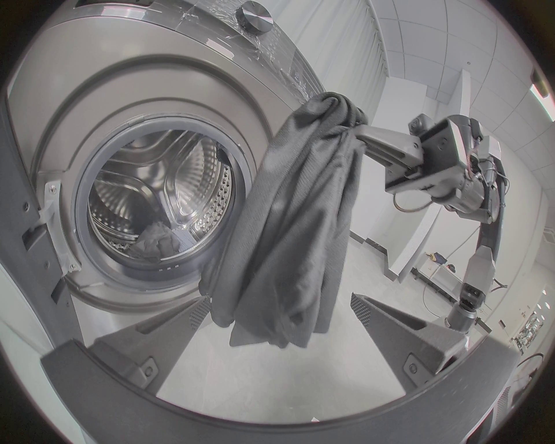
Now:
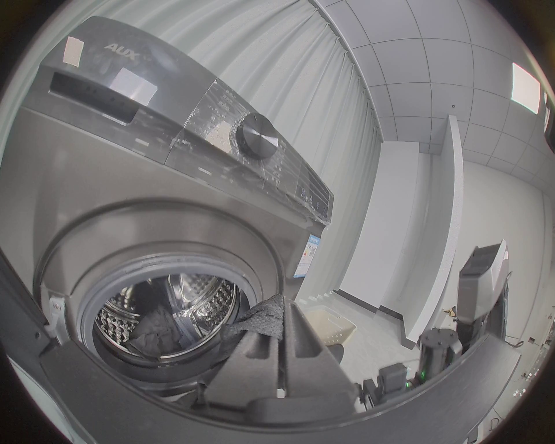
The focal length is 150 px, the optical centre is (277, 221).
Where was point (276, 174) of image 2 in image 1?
[270, 51]
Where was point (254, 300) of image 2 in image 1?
[250, 180]
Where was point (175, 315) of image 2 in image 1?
[174, 229]
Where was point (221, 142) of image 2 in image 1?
[223, 16]
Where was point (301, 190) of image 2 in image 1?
[294, 73]
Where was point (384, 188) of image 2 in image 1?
[384, 123]
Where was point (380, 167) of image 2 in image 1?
[383, 101]
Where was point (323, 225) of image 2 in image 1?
hidden
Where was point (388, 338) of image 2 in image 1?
[372, 266]
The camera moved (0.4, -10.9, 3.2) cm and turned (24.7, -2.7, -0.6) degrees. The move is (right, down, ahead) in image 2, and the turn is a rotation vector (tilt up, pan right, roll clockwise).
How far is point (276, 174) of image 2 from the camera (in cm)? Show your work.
In image 1: (270, 51)
Lens distortion: too large to triangulate
Estimated depth: about 21.9 cm
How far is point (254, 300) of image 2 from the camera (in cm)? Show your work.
In image 1: (250, 180)
Lens distortion: too large to triangulate
Estimated depth: about 27.6 cm
